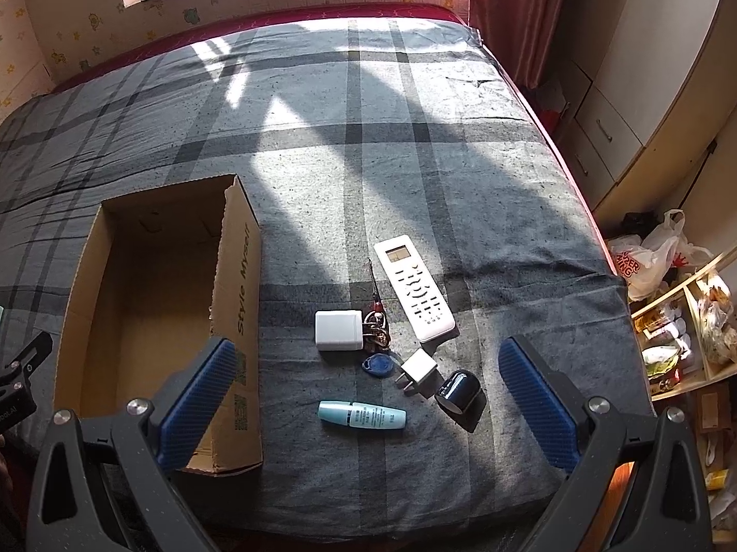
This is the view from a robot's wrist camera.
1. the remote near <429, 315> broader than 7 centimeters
No.
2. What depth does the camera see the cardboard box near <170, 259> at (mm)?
390 millimeters.
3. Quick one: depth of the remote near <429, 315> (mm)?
341 millimeters.
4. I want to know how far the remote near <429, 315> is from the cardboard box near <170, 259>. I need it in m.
0.356 meters.
